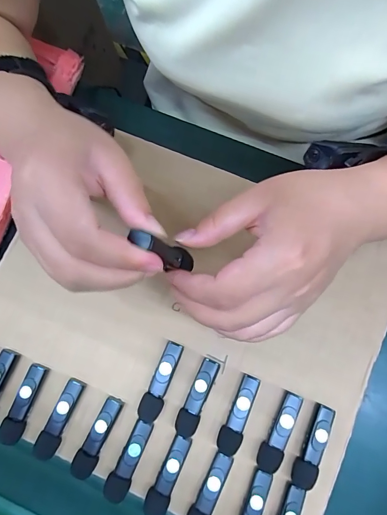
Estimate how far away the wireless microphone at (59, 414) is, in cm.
30.0
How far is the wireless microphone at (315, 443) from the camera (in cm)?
29.0
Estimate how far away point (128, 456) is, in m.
0.286
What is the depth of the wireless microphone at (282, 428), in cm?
29.4
